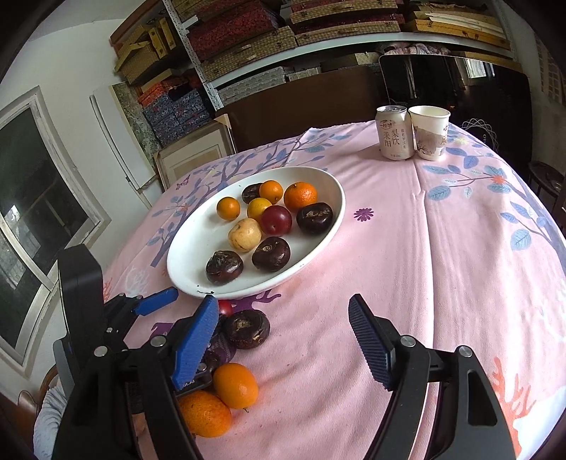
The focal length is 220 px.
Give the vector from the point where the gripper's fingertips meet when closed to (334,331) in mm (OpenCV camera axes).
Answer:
(42, 41, 43)

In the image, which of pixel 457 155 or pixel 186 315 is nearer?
pixel 186 315

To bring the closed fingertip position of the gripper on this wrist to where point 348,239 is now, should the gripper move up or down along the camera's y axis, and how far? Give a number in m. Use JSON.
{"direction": "up", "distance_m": 0.039}

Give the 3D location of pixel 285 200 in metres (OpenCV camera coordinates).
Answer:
(0.002, -0.053, 0.283)

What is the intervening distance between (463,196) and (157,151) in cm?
166.1

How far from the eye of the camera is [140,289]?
1.020ft

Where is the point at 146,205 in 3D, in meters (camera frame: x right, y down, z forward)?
(-0.973, -0.252, 1.303)

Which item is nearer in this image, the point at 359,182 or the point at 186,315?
the point at 186,315

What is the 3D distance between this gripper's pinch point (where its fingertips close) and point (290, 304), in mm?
82

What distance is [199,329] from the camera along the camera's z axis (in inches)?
3.47

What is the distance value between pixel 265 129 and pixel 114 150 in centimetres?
101.0

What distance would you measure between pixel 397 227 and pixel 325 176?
0.125 metres

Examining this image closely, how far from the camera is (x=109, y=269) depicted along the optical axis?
0.398 m

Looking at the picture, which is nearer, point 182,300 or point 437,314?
point 437,314

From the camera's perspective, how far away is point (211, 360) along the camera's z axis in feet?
0.543

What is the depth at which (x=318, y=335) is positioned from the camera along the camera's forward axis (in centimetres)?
17.5

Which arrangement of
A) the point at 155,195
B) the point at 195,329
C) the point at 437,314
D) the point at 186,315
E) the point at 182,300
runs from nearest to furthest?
the point at 195,329
the point at 437,314
the point at 186,315
the point at 182,300
the point at 155,195

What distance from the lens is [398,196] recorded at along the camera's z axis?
25.9 cm

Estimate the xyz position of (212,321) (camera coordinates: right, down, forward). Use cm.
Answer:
(-3.7, 4.1, 10.4)

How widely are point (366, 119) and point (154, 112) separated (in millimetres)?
1408

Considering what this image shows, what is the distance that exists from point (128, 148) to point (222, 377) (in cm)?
159.1

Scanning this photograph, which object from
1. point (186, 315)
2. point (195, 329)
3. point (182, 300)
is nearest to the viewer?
point (195, 329)

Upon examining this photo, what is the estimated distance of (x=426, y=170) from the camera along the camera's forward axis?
0.273m

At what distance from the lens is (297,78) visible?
2.981ft

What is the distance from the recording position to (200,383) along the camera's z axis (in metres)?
0.148

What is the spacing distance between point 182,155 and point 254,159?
97.9cm

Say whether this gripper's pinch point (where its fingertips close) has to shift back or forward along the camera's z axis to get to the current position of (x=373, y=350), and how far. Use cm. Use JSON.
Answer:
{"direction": "back", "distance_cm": 5.1}
